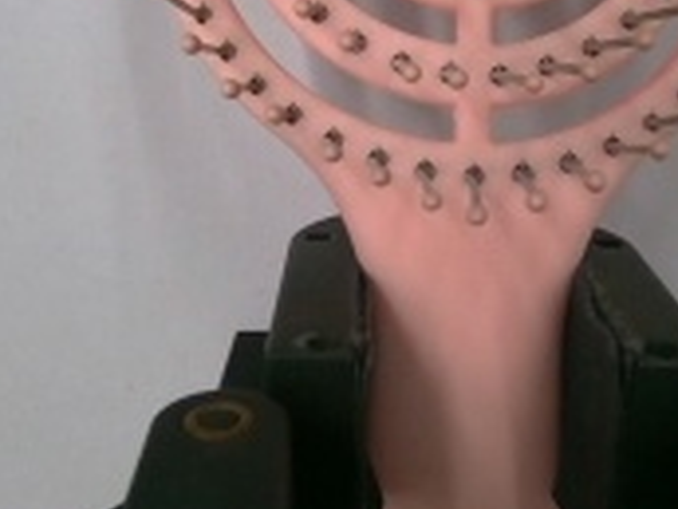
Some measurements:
Along the camera's viewing axis, the spot at (530, 274) is 82 millimetres out.
Along the camera's viewing axis, the pink hairbrush near (482, 5) is 78 millimetres out.
Along the camera's viewing axis, the spot at (506, 345) is 82 millimetres out.
Along the camera's viewing axis, the spot at (459, 443) is 83 millimetres out.
Along the camera's viewing axis, the spot at (195, 159) is 126 millimetres out.
Along the camera's viewing axis, the spot at (183, 88) is 126 millimetres out.
